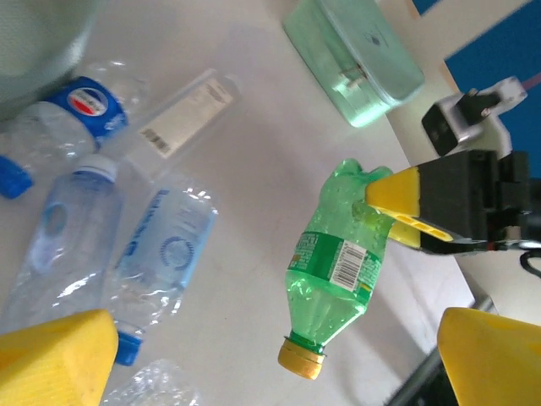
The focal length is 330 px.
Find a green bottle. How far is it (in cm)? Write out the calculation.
Location: (333, 271)
Edge pixels: (297, 374), (367, 173)
Size in pixels = √((367 − 297)² + (374 − 173)²) = 213 px
Physical size ≈ 15.0 cm
Depth = focal length × physical size / size in pixels = 330 × 15.0 / 213 = 23.2 cm
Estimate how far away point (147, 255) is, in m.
0.259
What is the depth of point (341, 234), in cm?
23.1
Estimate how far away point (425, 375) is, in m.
0.468
